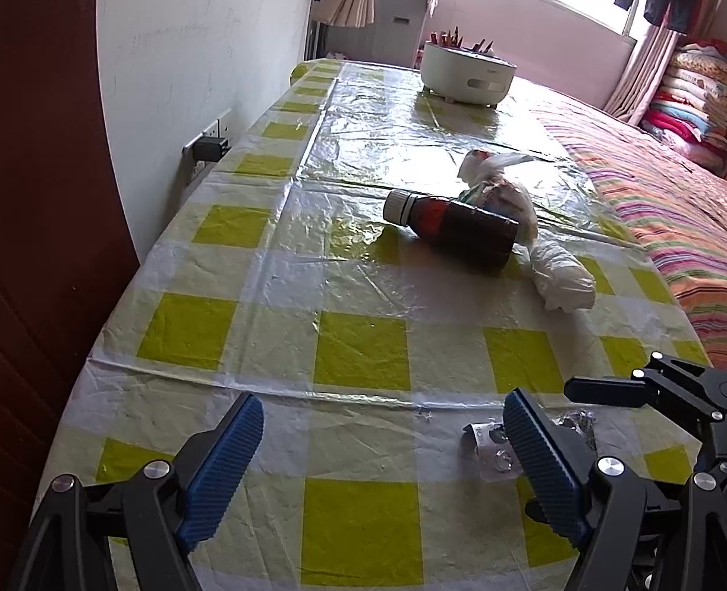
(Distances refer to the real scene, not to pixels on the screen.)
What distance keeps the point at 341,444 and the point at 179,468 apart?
0.11 m

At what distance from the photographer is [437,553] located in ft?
0.45

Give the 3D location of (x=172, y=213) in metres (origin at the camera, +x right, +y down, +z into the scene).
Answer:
(-0.365, -0.154, 0.616)

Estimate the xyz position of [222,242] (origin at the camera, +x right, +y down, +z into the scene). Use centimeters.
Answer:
(-11.1, -4.1, 26.8)

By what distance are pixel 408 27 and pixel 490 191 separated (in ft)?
6.42

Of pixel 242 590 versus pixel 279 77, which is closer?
pixel 242 590

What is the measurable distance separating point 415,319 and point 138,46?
528 mm

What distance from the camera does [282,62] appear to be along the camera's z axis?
42.86 inches

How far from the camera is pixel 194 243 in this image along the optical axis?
262 millimetres

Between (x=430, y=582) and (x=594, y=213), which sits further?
(x=594, y=213)

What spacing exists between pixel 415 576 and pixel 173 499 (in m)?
0.12

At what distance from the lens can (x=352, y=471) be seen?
0.538 ft

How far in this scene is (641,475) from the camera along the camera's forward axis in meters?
0.17

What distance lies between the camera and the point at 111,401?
16.3 centimetres

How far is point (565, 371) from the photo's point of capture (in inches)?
8.85

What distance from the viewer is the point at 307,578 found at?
0.12 meters

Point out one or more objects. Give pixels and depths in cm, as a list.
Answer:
- striped cover (693, 226): 48.6 cm
- wall socket (212, 130): 71.0 cm
- bottle (461, 229): 27.5 cm
- white pot (467, 71): 61.7 cm
- blister pack (488, 452): 16.5 cm
